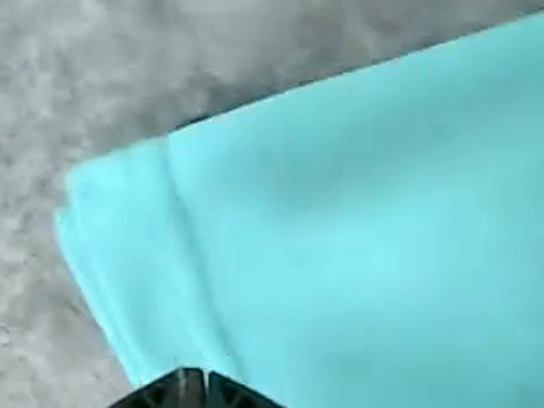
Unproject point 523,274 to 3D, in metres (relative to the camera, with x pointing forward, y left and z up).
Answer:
(0.173, -0.052, -0.015)

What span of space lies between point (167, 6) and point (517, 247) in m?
0.085

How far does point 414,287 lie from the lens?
6.82 inches

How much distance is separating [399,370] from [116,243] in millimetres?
67

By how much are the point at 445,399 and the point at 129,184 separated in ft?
0.274

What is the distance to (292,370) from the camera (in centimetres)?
17.7

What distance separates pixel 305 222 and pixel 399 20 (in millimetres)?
43

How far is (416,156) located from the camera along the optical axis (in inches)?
6.45

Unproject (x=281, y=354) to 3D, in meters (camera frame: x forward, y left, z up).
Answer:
(0.177, -0.002, -0.033)

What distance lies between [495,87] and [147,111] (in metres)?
0.067

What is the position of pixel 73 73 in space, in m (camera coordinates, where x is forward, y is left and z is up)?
(0.162, 0.039, 0.026)

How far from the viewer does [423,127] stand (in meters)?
0.162

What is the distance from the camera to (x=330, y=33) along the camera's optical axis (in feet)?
0.529

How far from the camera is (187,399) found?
12.4 cm

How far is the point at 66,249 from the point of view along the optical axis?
0.558 feet

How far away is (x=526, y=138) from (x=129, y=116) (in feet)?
0.255

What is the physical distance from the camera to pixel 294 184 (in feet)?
0.543

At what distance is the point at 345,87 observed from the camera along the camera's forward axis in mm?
160
